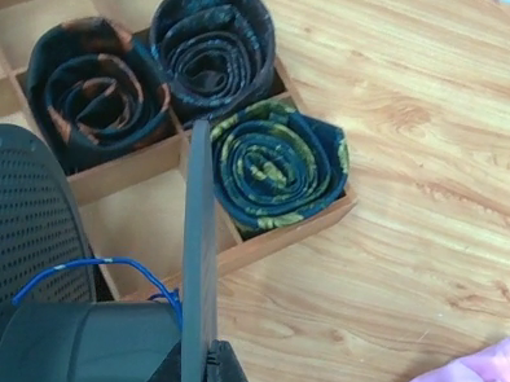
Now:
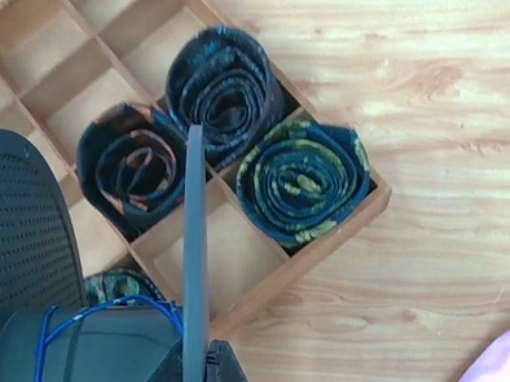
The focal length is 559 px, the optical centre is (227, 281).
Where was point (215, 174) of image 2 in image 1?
[182, 131]
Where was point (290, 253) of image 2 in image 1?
[245, 237]
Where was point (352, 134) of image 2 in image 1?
[339, 133]
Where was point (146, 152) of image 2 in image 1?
[109, 82]
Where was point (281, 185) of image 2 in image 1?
[247, 166]
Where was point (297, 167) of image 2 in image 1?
[267, 152]
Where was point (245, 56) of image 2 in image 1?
[244, 20]
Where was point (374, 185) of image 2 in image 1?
[343, 193]
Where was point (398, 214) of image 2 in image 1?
[345, 232]
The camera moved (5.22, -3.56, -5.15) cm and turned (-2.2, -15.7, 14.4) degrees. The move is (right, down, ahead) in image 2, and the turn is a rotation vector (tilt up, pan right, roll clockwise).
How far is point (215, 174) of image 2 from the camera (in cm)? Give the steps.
Same point in image 1: (182, 131)
Lens distortion: small
With the camera's turn undone = (182, 131) rotated by (2.2, 15.7, -14.4) degrees = (296, 104)
Parallax in x = 296 - 215 = 81 px
Pixels from centre = 296 - 227 = 69 px
Depth = (focal length · move right - pixels from centre · move ahead) / parallax = (559 · 5.22 - 69 · (-5.15)) / 81 = (2917.98 - (-355.35)) / 81 = 3273.33 / 81 = 40.4 cm
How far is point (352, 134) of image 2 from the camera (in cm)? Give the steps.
Same point in image 1: (339, 133)
Lens distortion: small
With the camera's turn undone = (339, 133) rotated by (2.2, 15.7, -14.4) degrees = (463, 49)
Parallax in x = 463 - 352 = 111 px
Pixels from centre = 463 - 227 = 236 px
Depth = (focal length · move right - pixels from centre · move ahead) / parallax = (559 · 5.22 - 236 · (-5.15)) / 111 = (2917.98 - (-1215.4)) / 111 = 4133.38 / 111 = 37.2 cm
